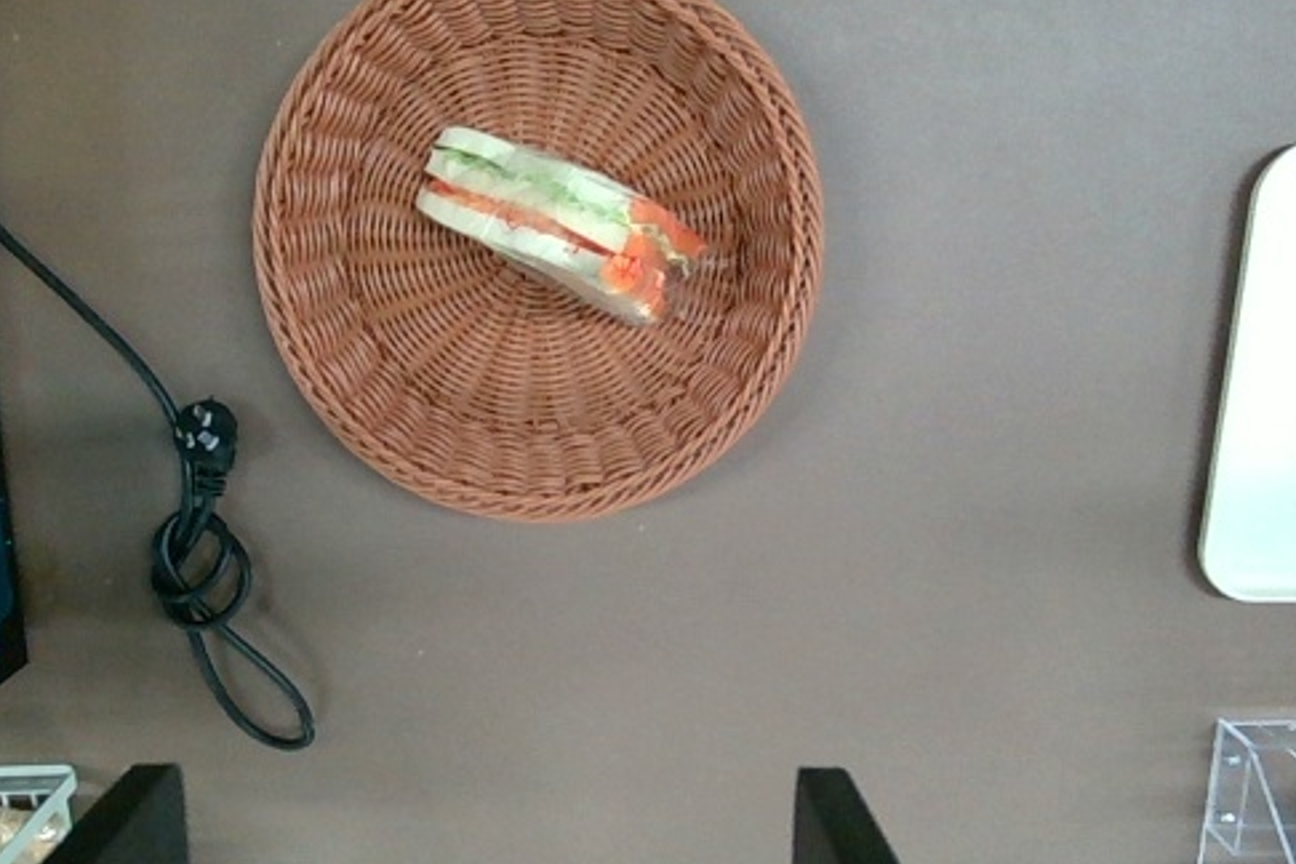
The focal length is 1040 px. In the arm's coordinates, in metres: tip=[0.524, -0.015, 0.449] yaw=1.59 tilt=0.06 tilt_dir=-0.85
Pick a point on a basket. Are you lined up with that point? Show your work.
Basket: pixel (494, 396)
Where the gripper would land: (582, 389)
Offset right in the picture: about -0.051 m
Offset up in the picture: about -0.004 m
Picture right, in the arm's axes = (cos(yaw), sin(yaw)) = (cos(1.59), sin(1.59)) = (-0.019, 1.000)
Picture up, in the arm's axes = (-sin(yaw), cos(yaw)) = (-1.000, -0.019)
Move = offset right * picture right + offset up * picture up = -0.051 * (-0.019, 1.000) + (-0.004) * (-1.000, -0.019) = (0.005, -0.051) m
Target = tip + move = (0.524, -0.015) + (0.005, -0.051) = (0.529, -0.066) m
Distance to move = sqrt(0.005^2 + (-0.051)^2) = 0.051 m
Lined up (within 0.02 m)? 0.051 >= 0.02, so no
